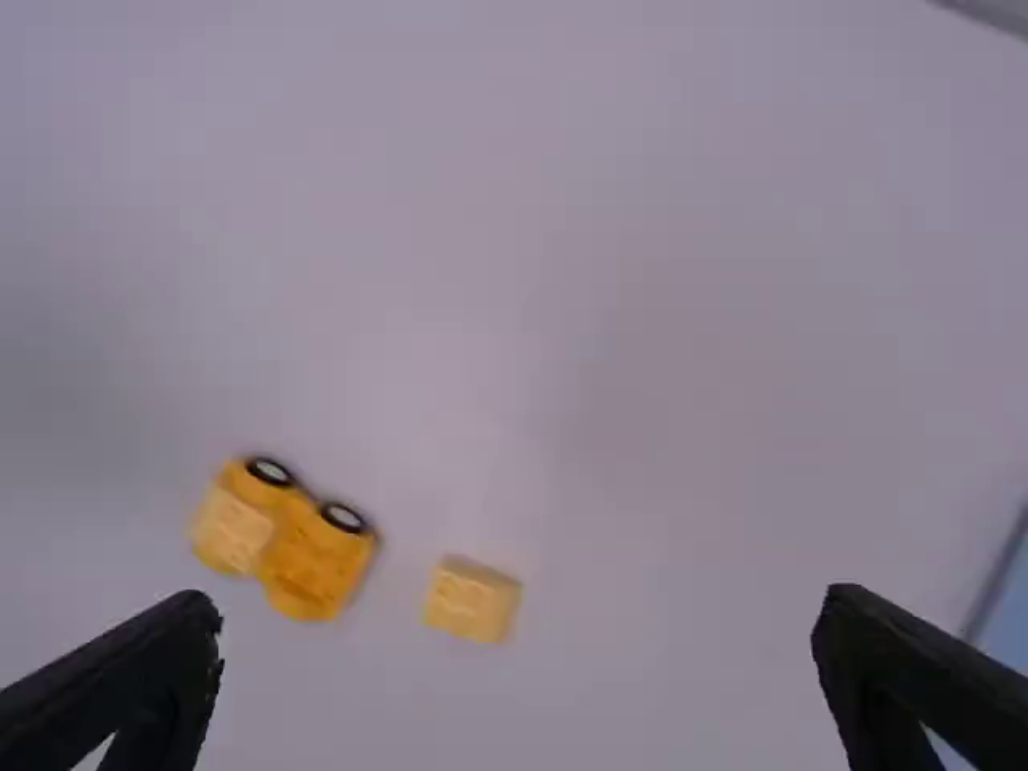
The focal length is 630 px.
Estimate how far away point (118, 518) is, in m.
0.373
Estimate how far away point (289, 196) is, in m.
0.358
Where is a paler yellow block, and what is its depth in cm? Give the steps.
Position in the image: (473, 601)
Endpoints: (430, 585), (514, 615)
Size in the image = √((514 − 430)² + (615 − 585)²) = 89 px
Real size ≈ 4.9 cm
Depth = focal length × real size / size in the image = 630 × 4.9 / 89 = 34.7 cm
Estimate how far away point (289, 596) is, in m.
0.339
